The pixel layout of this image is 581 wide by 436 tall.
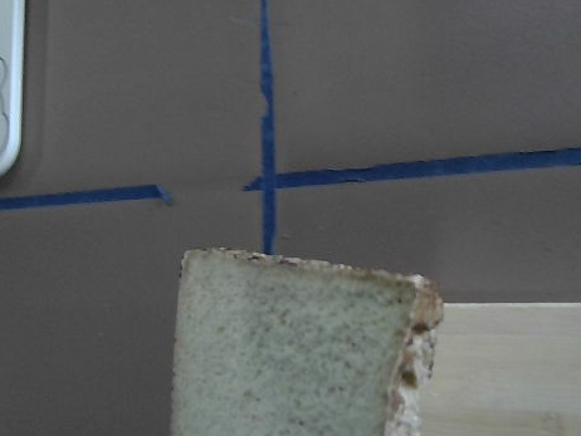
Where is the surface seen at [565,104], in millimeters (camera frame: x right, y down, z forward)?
(153, -63, 314)

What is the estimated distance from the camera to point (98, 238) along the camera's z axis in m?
0.447

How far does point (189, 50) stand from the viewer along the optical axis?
0.426m

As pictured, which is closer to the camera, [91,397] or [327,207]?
[327,207]

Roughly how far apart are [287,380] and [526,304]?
7.59 inches

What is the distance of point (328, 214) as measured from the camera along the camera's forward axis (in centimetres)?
36.9

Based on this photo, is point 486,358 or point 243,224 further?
point 243,224

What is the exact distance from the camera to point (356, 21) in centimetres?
37.1

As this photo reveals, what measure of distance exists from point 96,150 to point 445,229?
27.4 centimetres

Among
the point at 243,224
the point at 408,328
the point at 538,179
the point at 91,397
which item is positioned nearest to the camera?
the point at 408,328

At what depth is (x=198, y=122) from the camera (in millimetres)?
417

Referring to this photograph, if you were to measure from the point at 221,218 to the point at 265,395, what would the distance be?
0.252 m

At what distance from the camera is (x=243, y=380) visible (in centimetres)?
16.1

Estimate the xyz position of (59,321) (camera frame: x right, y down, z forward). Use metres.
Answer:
(-0.175, 0.078, 0.457)

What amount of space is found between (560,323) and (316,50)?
224 mm

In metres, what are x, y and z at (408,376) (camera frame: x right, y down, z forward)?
(0.030, 0.041, 0.149)

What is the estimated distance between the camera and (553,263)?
1.017 ft

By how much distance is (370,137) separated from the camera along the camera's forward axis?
1.185 ft

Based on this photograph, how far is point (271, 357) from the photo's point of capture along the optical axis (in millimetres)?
159

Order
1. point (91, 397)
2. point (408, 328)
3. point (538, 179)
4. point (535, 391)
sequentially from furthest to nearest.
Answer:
point (91, 397) → point (538, 179) → point (535, 391) → point (408, 328)

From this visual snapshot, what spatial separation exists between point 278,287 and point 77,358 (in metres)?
0.336

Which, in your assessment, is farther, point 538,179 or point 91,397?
point 91,397

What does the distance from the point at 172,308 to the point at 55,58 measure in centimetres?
23.1
